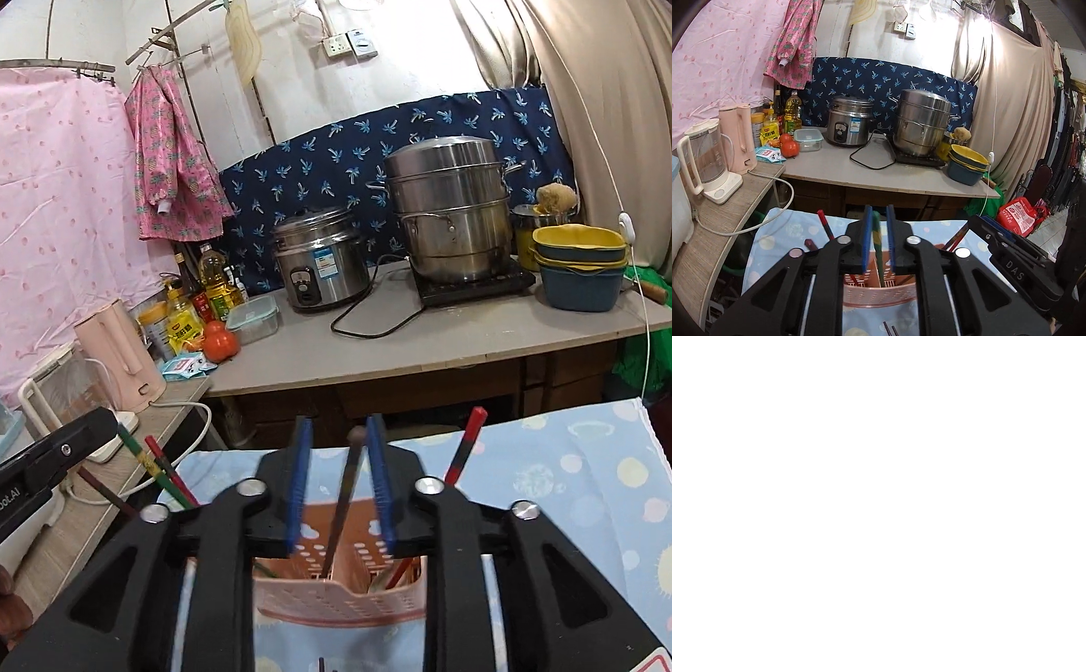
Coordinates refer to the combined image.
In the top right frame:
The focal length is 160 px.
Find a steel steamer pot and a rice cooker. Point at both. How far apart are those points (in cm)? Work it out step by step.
Steel steamer pot: at (921, 121), depth ≈ 69.9 cm
Rice cooker: at (849, 121), depth ≈ 76.2 cm
Offset in the image plane ≈ 34.5 cm
Depth offset = 76.2 − 69.9 = 6.3 cm
Straight-line distance = √(offset in the image plane² + depth offset²) = √(34.5² + 6.3²) = 35.1 cm
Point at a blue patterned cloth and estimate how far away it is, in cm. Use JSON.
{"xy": [783, 233], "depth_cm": 35.0}
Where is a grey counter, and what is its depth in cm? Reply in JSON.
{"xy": [879, 176], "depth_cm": 65.0}
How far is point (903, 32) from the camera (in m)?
0.826
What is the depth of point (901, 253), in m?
0.067
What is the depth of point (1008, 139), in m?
0.914
